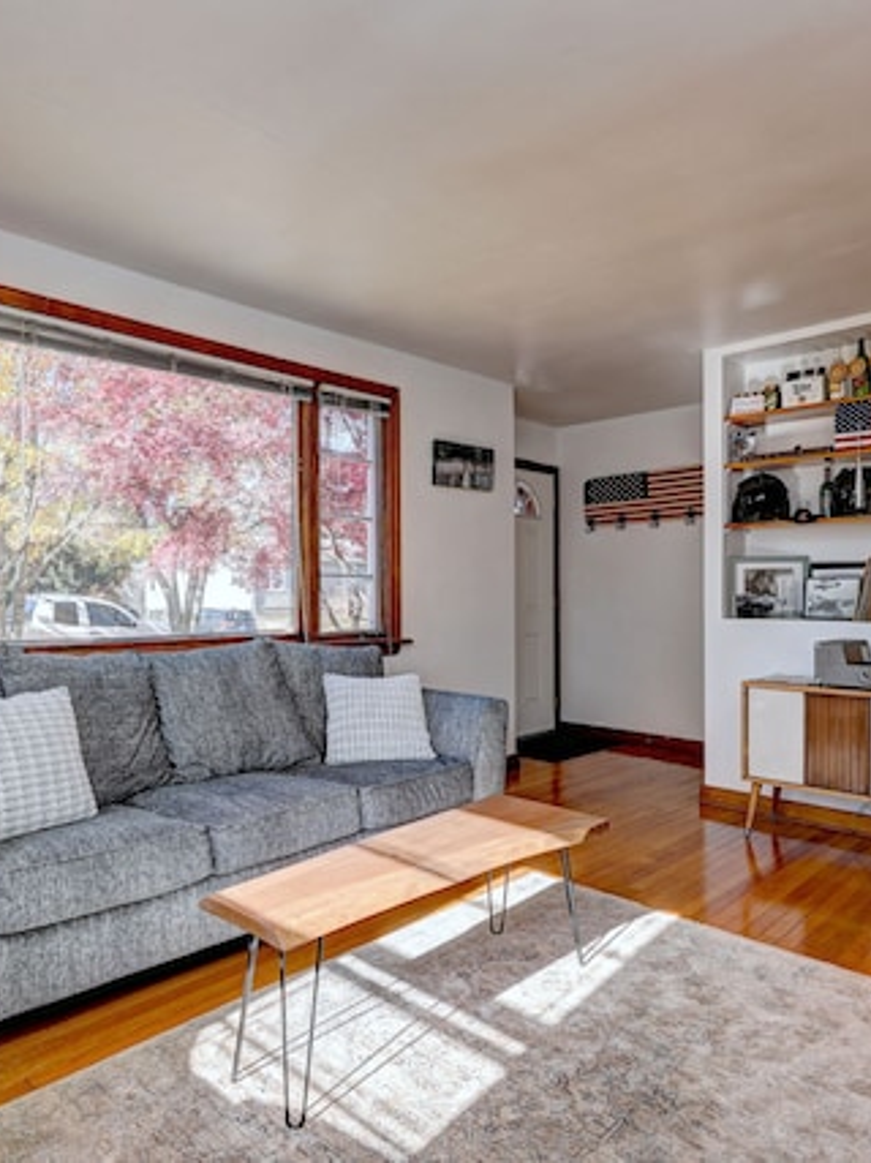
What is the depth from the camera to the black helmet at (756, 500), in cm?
437.9
